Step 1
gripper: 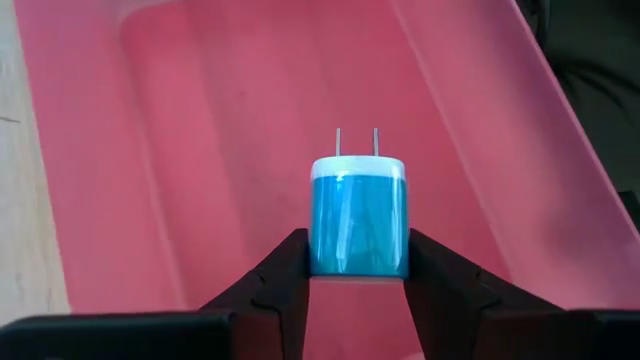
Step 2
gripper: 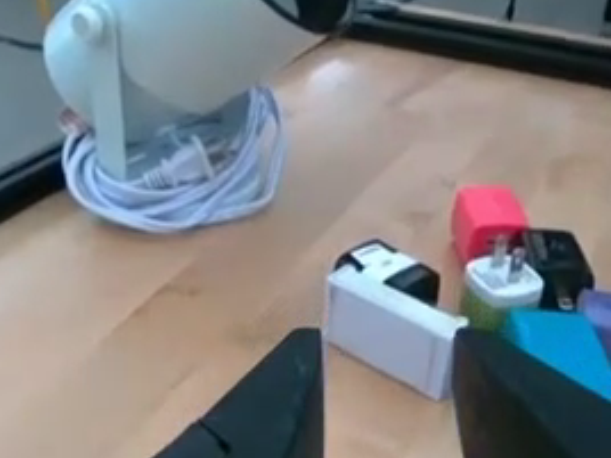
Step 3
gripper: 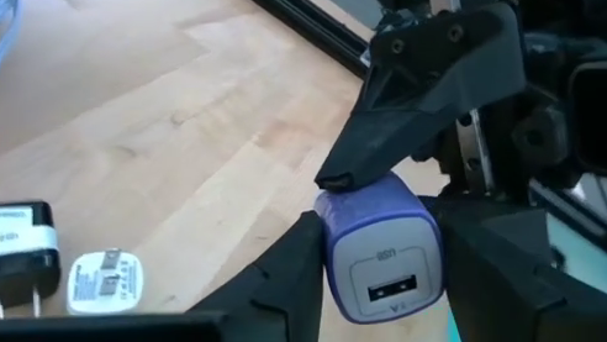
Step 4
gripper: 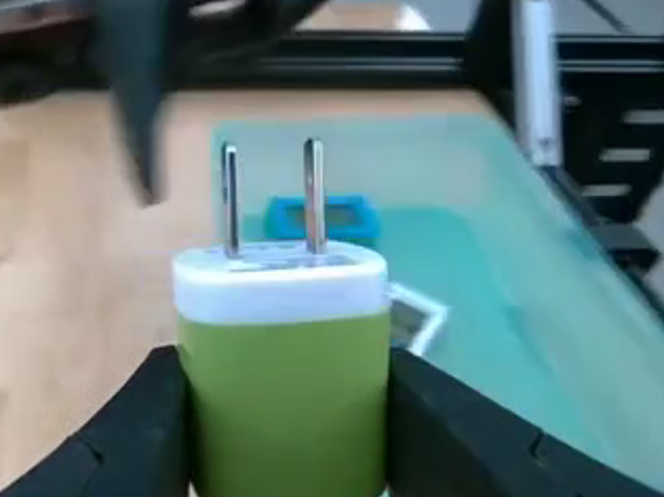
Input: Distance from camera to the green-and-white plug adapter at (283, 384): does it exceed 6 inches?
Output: No
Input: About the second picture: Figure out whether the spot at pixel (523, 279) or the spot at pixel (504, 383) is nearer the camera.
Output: The spot at pixel (504, 383)
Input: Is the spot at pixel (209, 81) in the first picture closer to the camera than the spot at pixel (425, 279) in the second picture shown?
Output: Yes
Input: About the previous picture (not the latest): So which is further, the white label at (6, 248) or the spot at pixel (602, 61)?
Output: The white label at (6, 248)
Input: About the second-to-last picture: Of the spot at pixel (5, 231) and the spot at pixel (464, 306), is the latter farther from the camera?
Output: No
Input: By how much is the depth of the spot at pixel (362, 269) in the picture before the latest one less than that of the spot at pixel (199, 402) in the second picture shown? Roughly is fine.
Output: 8 inches
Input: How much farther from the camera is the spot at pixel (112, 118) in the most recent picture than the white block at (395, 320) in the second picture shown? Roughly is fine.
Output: 8 inches
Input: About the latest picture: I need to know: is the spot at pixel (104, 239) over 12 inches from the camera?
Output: Yes
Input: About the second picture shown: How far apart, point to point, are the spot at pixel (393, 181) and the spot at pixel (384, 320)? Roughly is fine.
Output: 7 inches
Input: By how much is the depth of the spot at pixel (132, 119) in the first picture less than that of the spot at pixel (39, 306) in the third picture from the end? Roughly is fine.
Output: 7 inches
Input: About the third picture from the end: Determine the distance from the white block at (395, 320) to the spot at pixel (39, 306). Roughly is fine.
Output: 7 inches
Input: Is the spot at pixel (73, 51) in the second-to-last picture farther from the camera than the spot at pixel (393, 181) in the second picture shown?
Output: No
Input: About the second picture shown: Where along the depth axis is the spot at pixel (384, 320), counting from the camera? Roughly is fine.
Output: 12 inches
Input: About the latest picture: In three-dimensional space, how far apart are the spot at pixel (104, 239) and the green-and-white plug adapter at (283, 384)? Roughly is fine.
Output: 14 inches
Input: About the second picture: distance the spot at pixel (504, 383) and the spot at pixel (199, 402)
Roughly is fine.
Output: 9 inches
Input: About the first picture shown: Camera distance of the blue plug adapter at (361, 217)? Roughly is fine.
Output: 4 inches
